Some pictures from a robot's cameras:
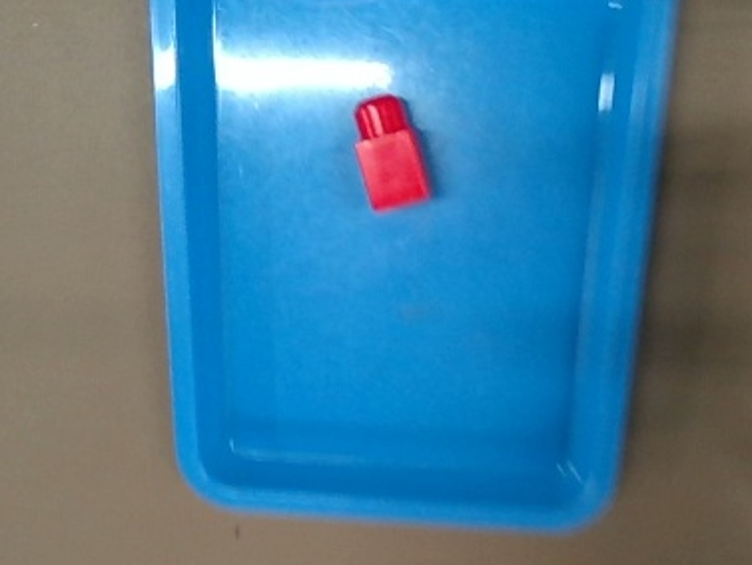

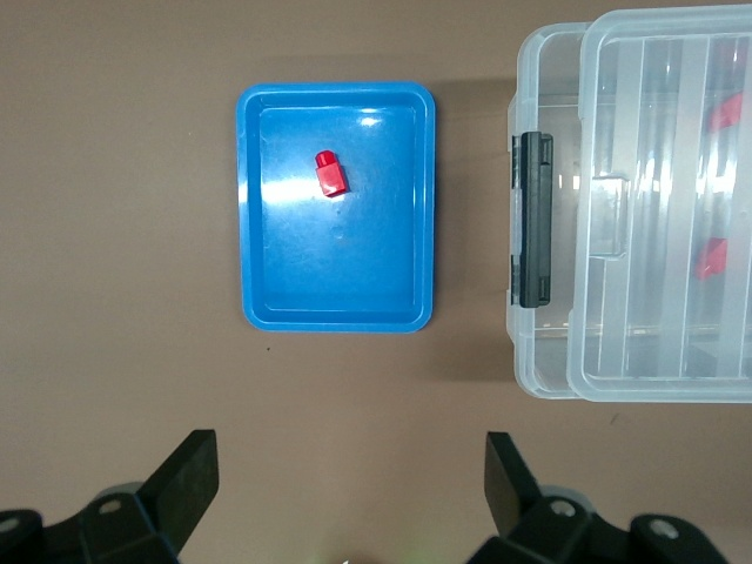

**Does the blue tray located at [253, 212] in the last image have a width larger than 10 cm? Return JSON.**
{"value": true}

